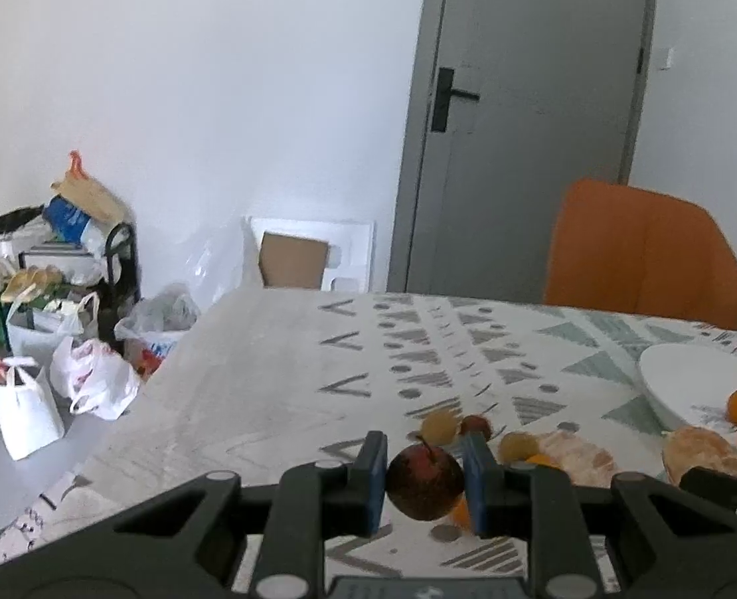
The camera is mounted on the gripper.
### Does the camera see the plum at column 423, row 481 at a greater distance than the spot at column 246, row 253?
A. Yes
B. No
B

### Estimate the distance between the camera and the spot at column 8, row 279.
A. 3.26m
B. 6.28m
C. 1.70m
C

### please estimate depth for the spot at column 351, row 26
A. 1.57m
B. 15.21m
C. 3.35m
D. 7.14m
A

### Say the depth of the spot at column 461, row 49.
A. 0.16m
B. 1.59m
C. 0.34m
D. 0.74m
B

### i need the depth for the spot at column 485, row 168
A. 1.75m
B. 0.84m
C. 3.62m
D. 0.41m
A

